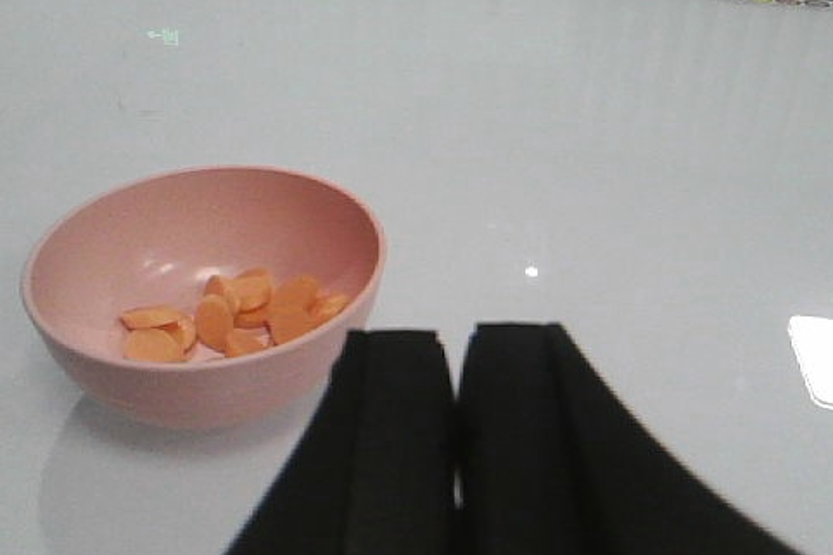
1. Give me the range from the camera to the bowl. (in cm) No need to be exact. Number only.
38
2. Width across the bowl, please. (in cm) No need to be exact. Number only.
12
